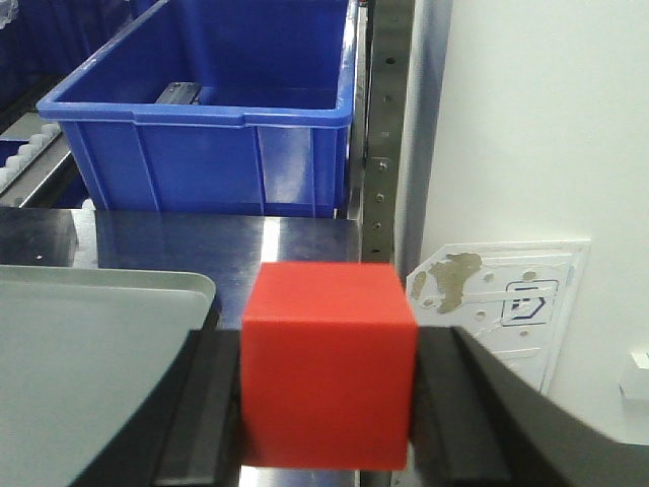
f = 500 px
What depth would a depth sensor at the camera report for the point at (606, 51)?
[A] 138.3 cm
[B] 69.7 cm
[B]
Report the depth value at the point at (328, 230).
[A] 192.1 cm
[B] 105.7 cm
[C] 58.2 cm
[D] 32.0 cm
[C]
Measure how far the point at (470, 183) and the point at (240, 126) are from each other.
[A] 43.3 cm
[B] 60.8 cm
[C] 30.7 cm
[A]
